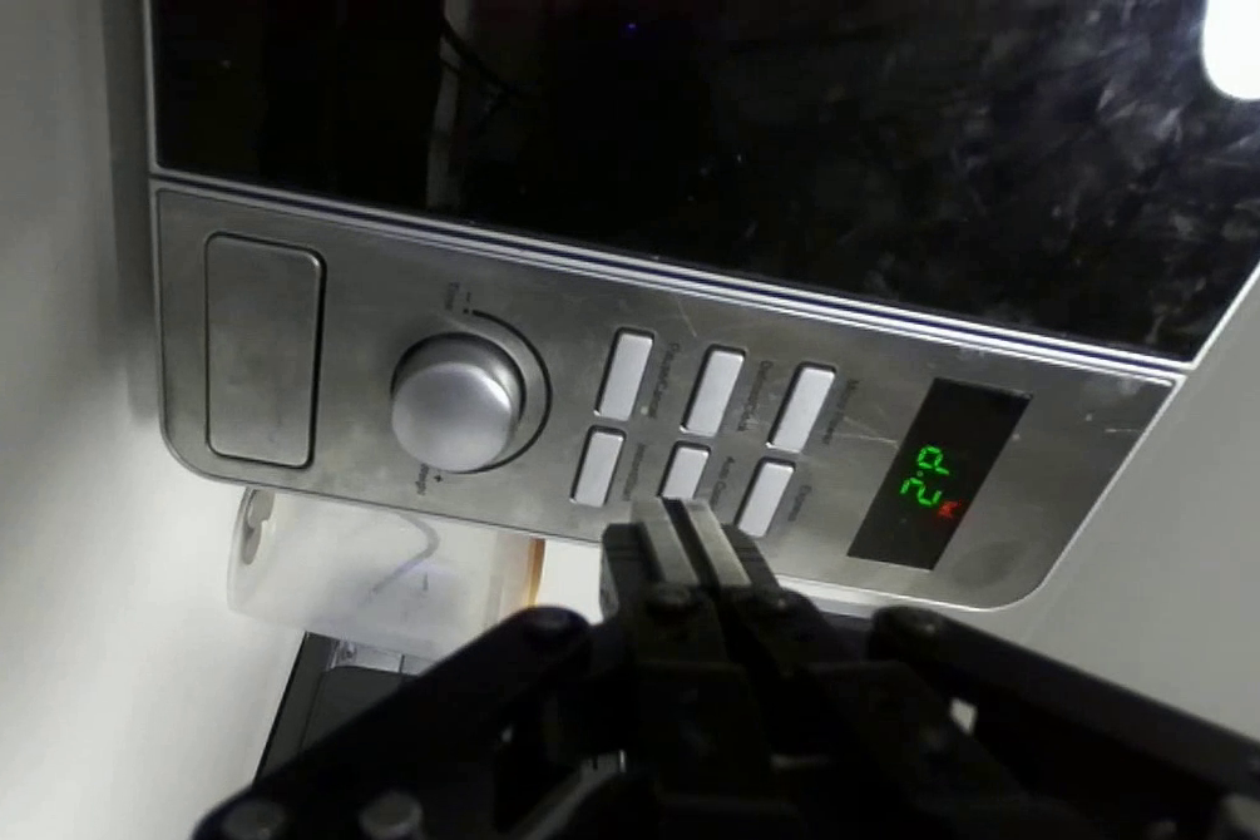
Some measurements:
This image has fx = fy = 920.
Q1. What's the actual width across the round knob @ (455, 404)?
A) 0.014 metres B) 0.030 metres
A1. B) 0.030 metres

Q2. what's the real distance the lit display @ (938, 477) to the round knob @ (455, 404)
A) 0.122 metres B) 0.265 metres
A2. A) 0.122 metres

